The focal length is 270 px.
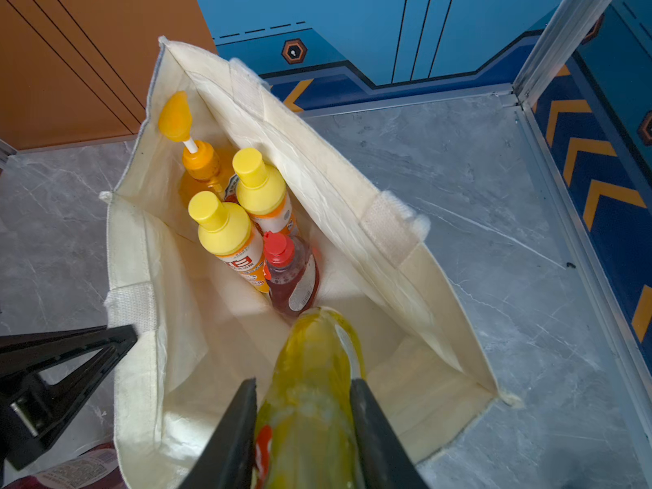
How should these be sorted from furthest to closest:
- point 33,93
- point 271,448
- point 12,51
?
point 33,93, point 12,51, point 271,448

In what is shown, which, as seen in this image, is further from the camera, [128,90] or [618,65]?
[128,90]

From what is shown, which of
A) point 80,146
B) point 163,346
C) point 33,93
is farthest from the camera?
point 80,146

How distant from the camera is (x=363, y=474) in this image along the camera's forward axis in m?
0.070

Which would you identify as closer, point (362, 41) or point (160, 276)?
point (160, 276)

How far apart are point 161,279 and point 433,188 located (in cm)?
44.0

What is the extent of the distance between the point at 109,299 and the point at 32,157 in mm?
688

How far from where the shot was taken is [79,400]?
0.183 meters

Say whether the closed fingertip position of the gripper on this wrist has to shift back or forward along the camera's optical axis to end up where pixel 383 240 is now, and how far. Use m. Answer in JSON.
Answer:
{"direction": "forward", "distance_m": 0.093}

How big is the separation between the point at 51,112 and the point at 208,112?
55.4cm

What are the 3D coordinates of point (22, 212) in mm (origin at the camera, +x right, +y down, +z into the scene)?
(-660, -65, 538)

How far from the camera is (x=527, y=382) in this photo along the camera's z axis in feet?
1.275

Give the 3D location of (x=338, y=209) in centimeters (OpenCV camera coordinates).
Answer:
(0.9, -2.6, 22.1)

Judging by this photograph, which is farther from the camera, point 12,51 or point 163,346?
point 12,51

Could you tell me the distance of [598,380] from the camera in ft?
1.267

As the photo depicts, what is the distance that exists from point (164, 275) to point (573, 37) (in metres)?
0.698

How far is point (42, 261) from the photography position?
49.5cm

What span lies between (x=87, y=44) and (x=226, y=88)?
426mm

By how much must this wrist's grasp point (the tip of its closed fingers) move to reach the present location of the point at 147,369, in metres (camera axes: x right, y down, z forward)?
(-0.139, 0.046, 0.119)

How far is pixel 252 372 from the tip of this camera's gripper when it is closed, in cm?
27.8

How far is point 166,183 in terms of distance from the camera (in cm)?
28.5

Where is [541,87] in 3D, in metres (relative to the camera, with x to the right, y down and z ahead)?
(0.413, -0.283, 0.559)

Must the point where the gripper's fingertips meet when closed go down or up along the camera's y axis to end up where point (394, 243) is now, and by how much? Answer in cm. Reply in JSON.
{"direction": "up", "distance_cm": 5.0}

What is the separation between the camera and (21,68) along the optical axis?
0.457 m

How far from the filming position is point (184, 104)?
0.800 ft

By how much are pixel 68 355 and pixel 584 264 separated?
25.40 inches

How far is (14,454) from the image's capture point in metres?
0.159
